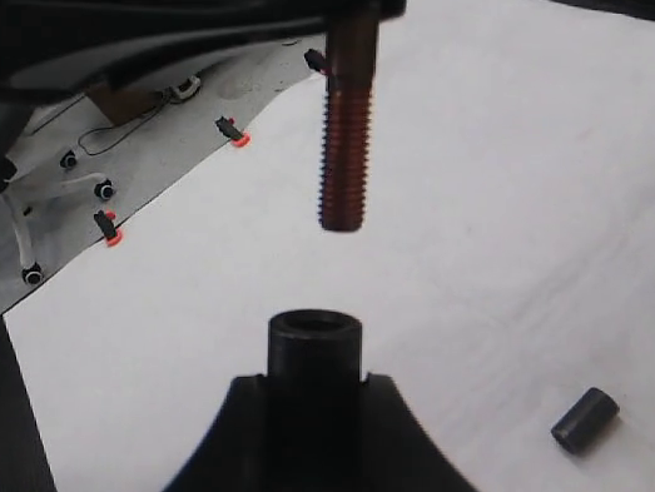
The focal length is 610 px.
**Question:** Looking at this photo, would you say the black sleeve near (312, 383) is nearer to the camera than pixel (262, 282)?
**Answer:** Yep

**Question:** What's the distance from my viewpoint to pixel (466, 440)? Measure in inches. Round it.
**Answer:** I'd estimate 15 in.

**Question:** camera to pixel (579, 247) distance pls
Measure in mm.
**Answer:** Around 424 mm.

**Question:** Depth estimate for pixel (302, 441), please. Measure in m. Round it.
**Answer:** The camera is 0.11 m from pixel (302, 441).

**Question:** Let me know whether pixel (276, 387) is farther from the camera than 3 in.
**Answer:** Yep

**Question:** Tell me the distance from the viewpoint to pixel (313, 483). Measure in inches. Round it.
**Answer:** It's 4 in away.

